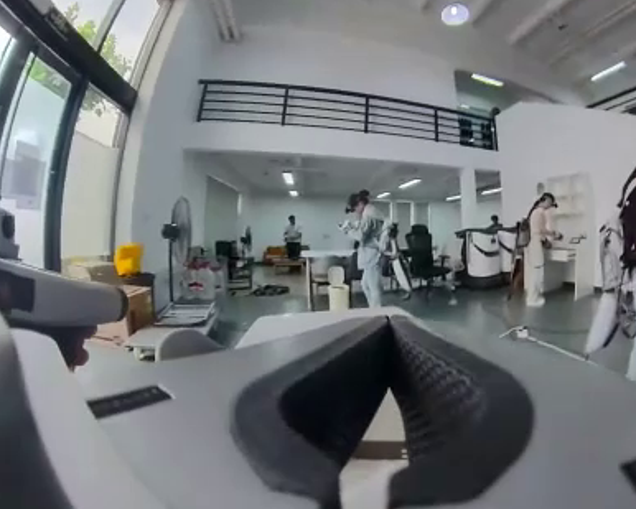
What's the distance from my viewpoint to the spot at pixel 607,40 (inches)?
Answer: Around 68.2 in.
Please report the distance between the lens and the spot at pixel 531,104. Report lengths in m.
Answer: Around 2.757 m.
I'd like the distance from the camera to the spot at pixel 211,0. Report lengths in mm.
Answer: Around 2916 mm.
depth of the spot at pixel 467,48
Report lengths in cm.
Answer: Around 369.2 cm.
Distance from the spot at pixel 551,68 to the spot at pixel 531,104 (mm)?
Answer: Around 3724 mm.
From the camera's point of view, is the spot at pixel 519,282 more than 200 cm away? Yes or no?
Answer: Yes.
